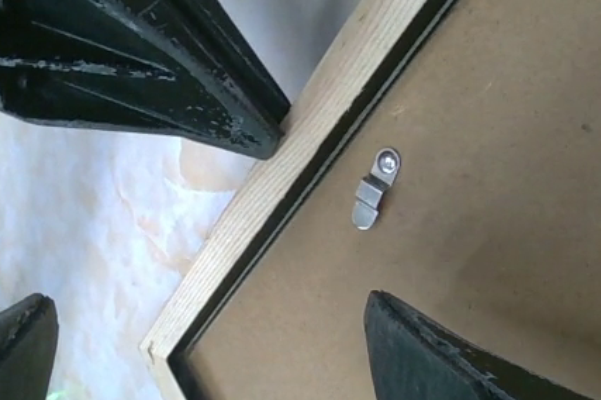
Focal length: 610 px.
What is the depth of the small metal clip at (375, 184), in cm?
16.7
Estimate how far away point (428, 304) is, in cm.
15.6
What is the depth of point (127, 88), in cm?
17.2
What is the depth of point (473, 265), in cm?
14.5
